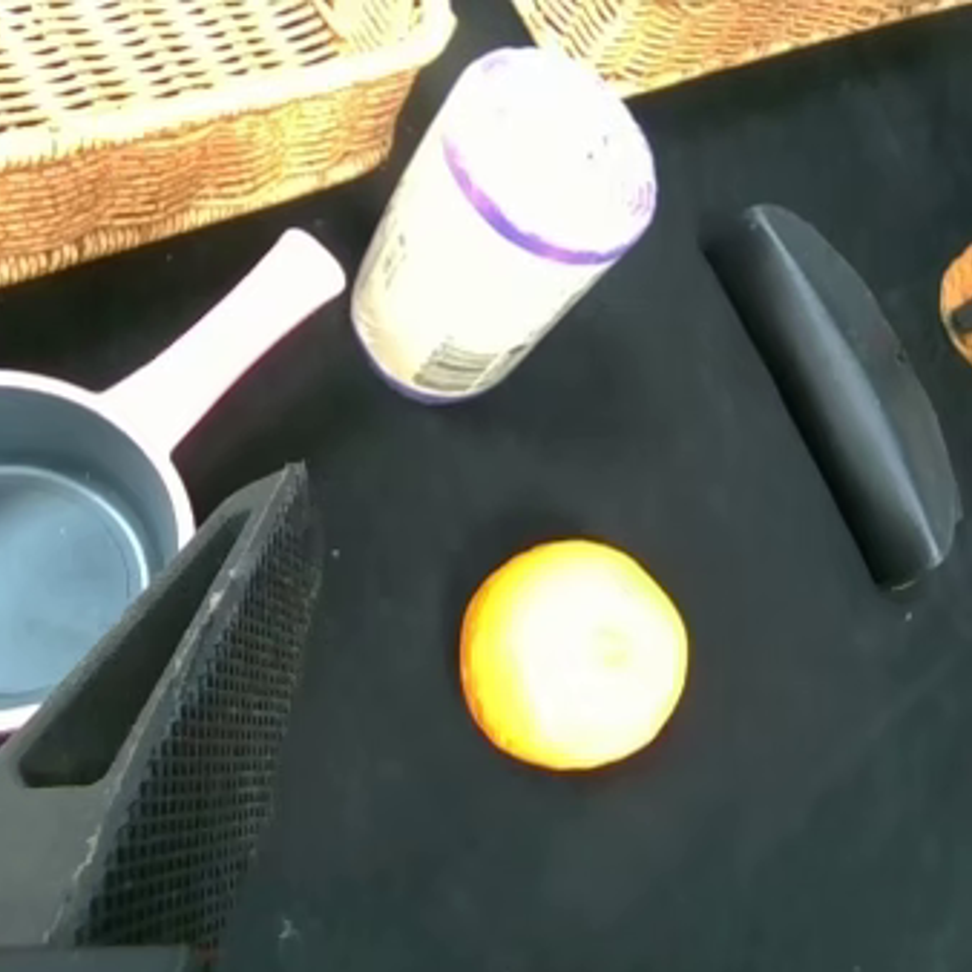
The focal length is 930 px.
**Question:** Width of the round orange located at (579,659) greater than 20 cm?
Options: No | Yes
**Answer:** No

**Question:** Give me the range from the camera to the round orange located at (579,659).
Options: 62.1 cm | 28.5 cm | 6.0 cm | 13.0 cm
**Answer:** 28.5 cm

